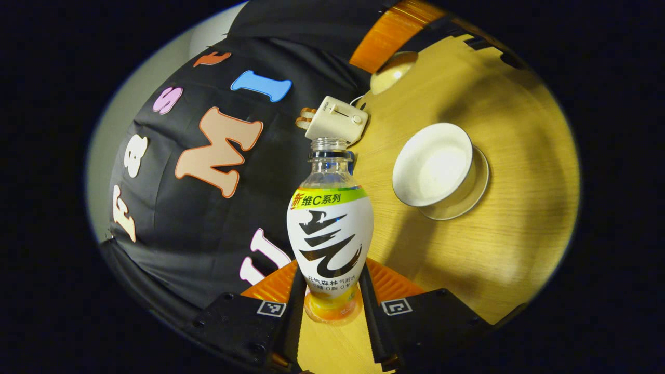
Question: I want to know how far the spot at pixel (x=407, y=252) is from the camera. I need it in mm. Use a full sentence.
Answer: The distance between the lens and the spot at pixel (x=407, y=252) is 165 mm.

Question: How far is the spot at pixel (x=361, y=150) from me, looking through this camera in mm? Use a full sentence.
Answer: The spot at pixel (x=361, y=150) has a depth from the camera of 461 mm.

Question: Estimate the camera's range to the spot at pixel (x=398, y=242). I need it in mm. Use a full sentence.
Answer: The image puts the spot at pixel (x=398, y=242) at a depth of 187 mm.

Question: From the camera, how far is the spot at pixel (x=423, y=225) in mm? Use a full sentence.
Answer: Along the camera's viewing axis, the spot at pixel (x=423, y=225) is 163 mm out.

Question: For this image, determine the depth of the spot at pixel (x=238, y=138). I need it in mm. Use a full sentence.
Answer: The spot at pixel (x=238, y=138) is at a depth of 597 mm.

